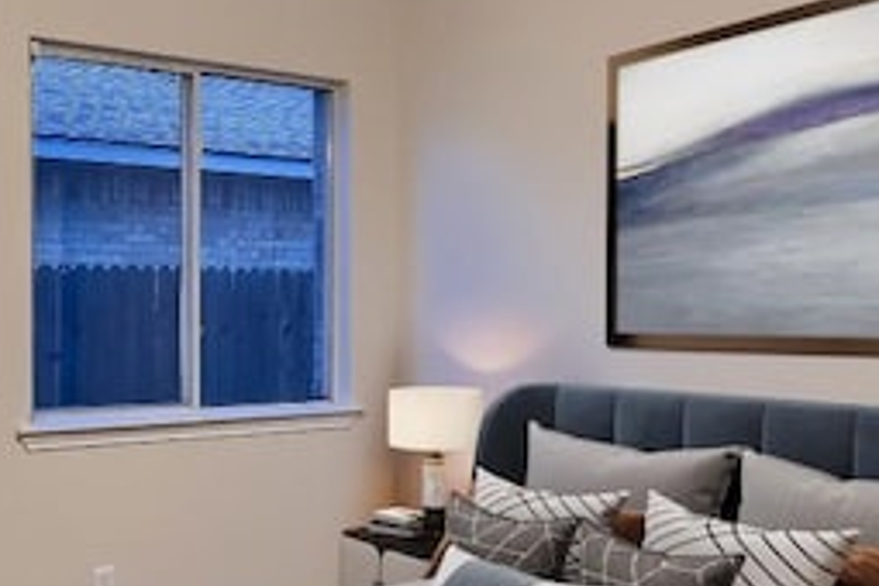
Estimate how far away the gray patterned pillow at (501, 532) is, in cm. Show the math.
Endpoints: (445, 525), (568, 551)
Physical span ≈ 29.8 cm
Span in pixels = √((568 - 445)² + (551 - 525)²) = 126 px
Focal length ≈ 1100 px
Depth = focal length · physical span / span in pixels = 1100 · 29.8 / 126 = 260.2 cm
